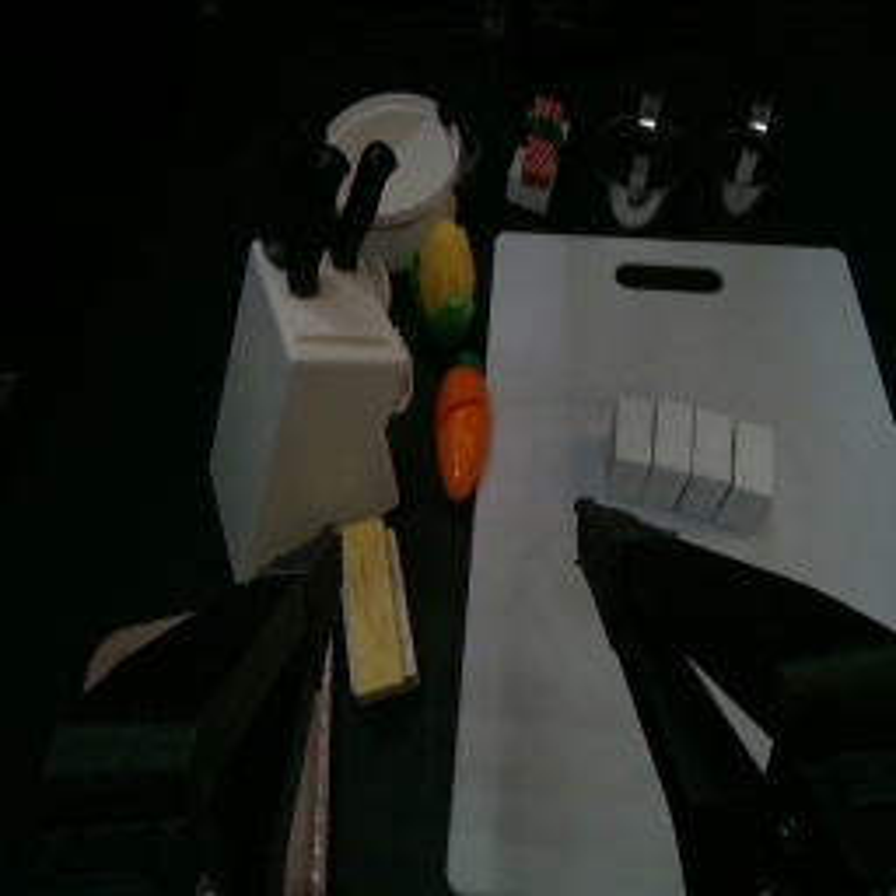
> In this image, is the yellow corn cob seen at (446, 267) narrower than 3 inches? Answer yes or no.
Yes.
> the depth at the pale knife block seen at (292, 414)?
10 inches.
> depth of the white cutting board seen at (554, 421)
15 inches.
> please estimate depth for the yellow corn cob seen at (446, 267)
15 inches.
